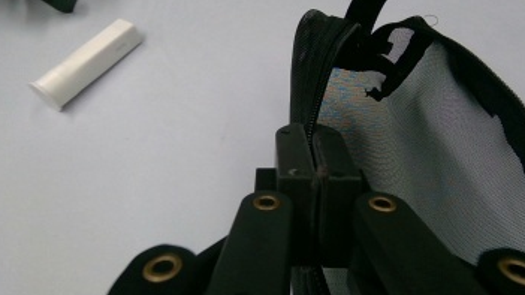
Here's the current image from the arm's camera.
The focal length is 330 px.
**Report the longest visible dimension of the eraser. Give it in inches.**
3.5 in

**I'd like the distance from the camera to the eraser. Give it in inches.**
9.8 in

